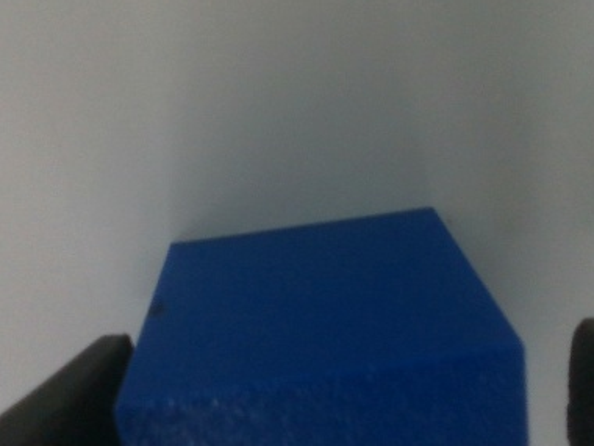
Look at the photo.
### From the point at (47, 229), how far is the point at (339, 445) (cm)? A rough figure will do. Digits only.
7

### Distance of the point at (47, 229) from the lens (cm)? A rough figure will do. Digits only.
13

### Check whether the point at (47, 130) lies at a greater depth than the point at (339, 445). Write 1 for yes and 0 for no.
1

### What's the distance to the point at (454, 165) from the camera position (cm)? A rough figure will do. Digits only.
13

### Distance of the point at (299, 165) from the lens (cm)? A rough figure will do. Digits only.
13

### From where this photo was taken, how far away is the point at (352, 291) (cm)? A rough figure will do. Digits only.
11

### Does the point at (505, 86) sit beyond the 20 cm mark from the camera? Write 1 for yes and 0 for no.
0

